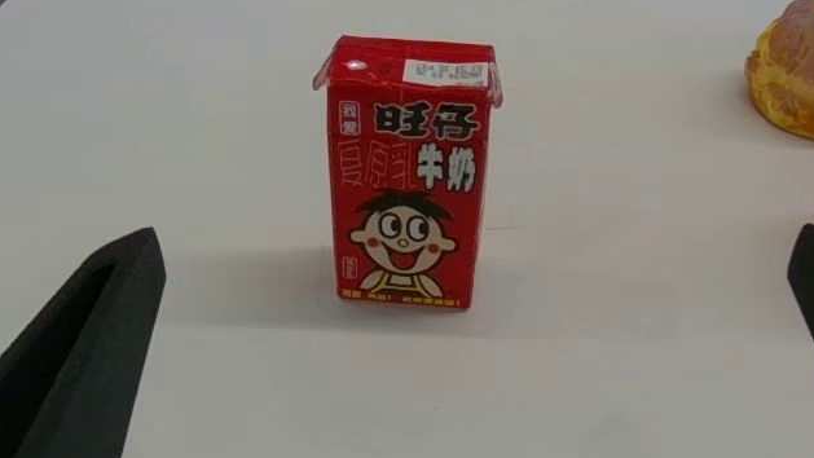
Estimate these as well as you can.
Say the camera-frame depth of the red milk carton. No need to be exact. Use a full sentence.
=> The distance from the camera to the red milk carton comes out to 10 inches.
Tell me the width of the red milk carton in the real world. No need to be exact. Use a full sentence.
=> The true width of the red milk carton is 2 inches.
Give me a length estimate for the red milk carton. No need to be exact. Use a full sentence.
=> The estimated length of the red milk carton is 3 inches.
